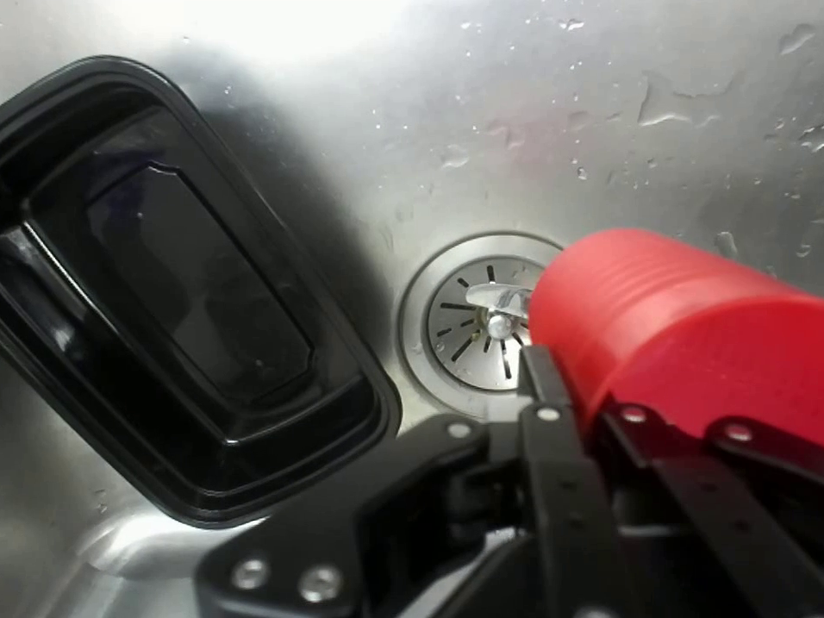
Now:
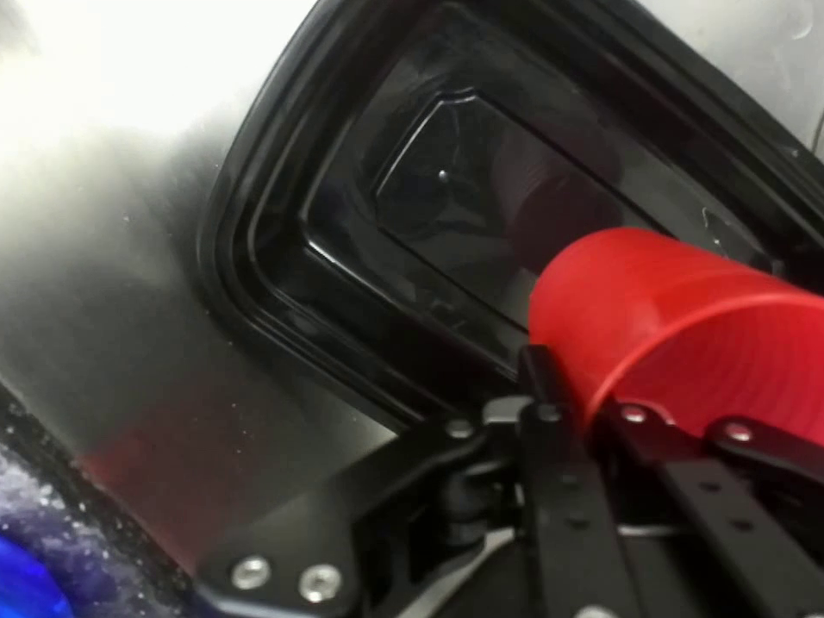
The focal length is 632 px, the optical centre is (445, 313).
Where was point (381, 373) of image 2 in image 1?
[33, 340]
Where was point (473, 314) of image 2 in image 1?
[142, 322]
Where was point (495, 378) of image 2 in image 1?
[143, 374]
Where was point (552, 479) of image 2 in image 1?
on the gripper
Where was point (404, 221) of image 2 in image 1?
[104, 237]
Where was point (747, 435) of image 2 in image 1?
on the gripper
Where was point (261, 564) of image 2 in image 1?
on the gripper
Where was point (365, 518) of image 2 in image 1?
on the gripper
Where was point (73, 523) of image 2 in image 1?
out of view
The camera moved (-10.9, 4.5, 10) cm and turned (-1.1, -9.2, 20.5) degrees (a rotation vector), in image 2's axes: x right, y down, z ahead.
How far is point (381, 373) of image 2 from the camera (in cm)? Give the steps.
Match in image 1: (33, 340)
Lens distortion: small
With the camera's turn undone = (33, 340) rotated by (1.1, 9.2, -20.5) degrees = (193, 440)
Parallax in x = 193 − 381 = -188 px
Pixels from centre = 193 − 445 = -252 px
Depth = (focal length × move right − pixels from centre × move ahead) ÷ parallax = (632 × (-10.9) − (-252) × 10) ÷ (-188) = (-6888.8 − (-2520)) ÷ (-188) = -4368.8 ÷ (-188) = 23.2 cm
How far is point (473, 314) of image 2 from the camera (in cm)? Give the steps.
Match in image 1: (142, 322)
Lens distortion: small
With the camera's turn undone = (142, 322) rotated by (1.1, 9.2, -20.5) degrees = (276, 392)
Parallax in x = 276 − 473 = -197 px
Pixels from centre = 276 − 445 = -169 px
Depth = (focal length × move right − pixels from centre × move ahead) ÷ parallax = (632 × (-10.9) − (-169) × 10) ÷ (-197) = (-6888.8 − (-1690)) ÷ (-197) = -5198.8 ÷ (-197) = 26.4 cm
